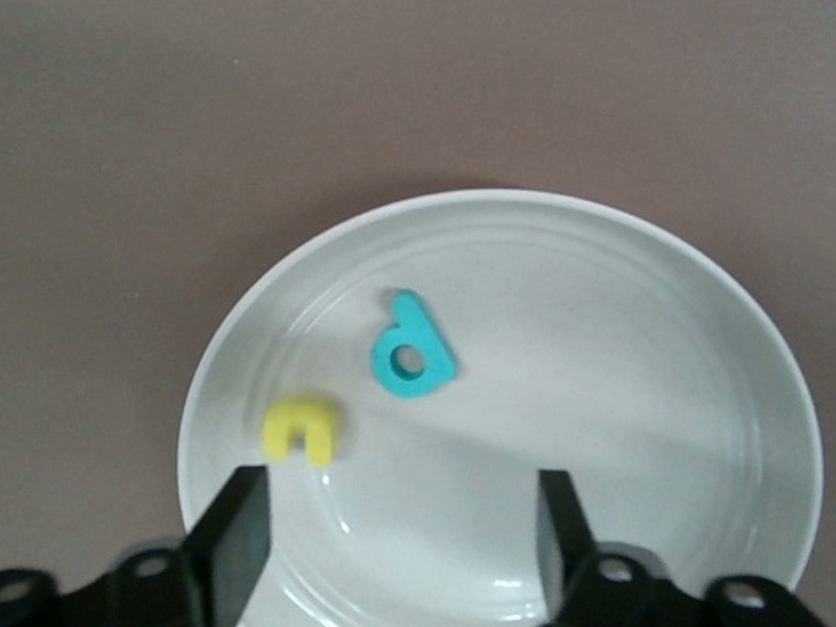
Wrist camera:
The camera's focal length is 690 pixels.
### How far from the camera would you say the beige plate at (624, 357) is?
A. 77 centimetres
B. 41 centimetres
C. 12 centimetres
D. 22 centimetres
D

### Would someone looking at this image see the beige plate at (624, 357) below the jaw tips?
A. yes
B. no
B

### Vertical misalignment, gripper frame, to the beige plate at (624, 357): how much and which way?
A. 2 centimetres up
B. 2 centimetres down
A

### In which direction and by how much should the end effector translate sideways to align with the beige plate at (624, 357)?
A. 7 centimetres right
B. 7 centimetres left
A

